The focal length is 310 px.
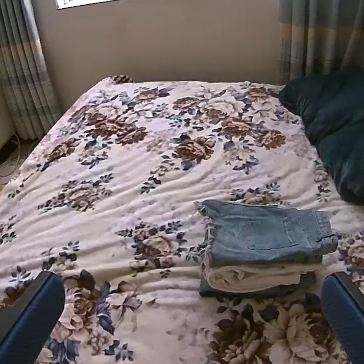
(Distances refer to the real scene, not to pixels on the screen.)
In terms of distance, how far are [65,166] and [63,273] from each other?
0.524 metres

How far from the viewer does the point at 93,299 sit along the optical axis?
0.739 metres

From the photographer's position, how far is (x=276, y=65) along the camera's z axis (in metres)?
1.774

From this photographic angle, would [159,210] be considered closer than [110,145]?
Yes

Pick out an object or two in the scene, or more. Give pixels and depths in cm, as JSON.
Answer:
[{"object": "floral bed cover", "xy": [137, 167], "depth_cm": 114.8}]

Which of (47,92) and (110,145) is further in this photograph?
(47,92)

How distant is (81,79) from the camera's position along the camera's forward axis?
2.072 meters

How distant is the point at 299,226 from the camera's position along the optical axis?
0.724 m

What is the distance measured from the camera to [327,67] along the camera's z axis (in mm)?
1610

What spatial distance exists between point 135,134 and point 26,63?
47.18 inches

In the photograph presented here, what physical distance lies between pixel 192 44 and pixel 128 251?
55.92 inches

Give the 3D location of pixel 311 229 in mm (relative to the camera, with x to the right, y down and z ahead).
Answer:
(308, 115, 696)

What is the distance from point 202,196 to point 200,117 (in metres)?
0.508

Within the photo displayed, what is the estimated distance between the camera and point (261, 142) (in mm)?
1223

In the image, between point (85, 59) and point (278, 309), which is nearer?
point (278, 309)

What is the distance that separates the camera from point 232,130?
4.254 ft

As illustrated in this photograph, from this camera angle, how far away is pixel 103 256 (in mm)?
840

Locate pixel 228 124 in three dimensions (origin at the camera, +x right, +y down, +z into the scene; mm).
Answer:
(203, -248, 1327)
